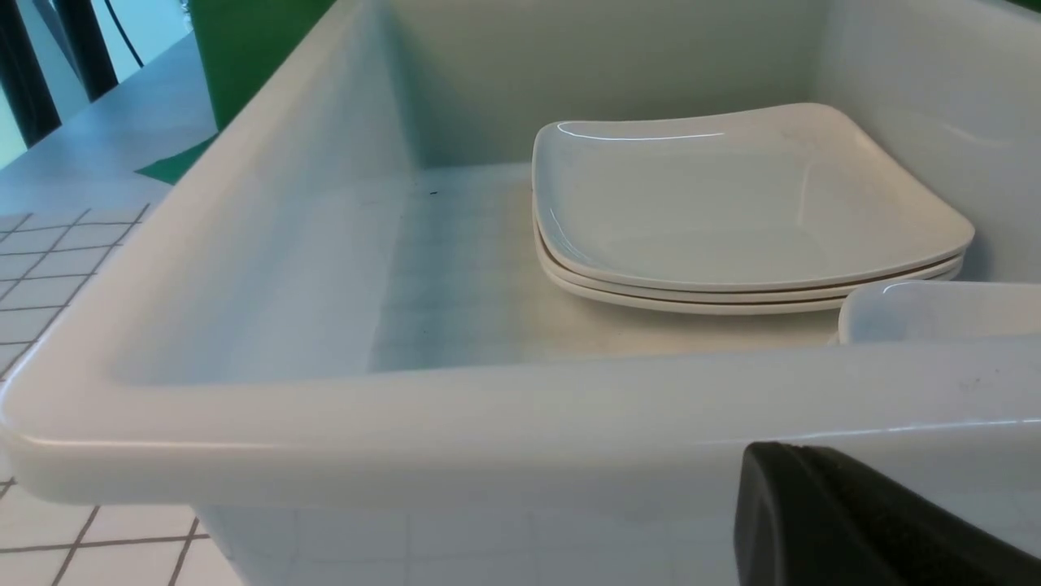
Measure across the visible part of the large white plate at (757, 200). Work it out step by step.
True size ≈ 23.5 cm
Edges: (537, 216), (923, 186)
Size in the image = √((923 − 537)² + (216 − 186)²) = 387 px
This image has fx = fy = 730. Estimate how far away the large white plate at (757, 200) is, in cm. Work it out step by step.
Distance = focal length × true size / size in the image = 730 × 23.5 / 387 = 44.3 cm
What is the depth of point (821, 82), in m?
0.581
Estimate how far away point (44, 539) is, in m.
0.309
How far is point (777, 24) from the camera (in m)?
0.566
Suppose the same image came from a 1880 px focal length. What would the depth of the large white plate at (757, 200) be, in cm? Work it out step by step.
Distance = focal length × true size / size in the image = 1880 × 23.5 / 387 = 114.2 cm
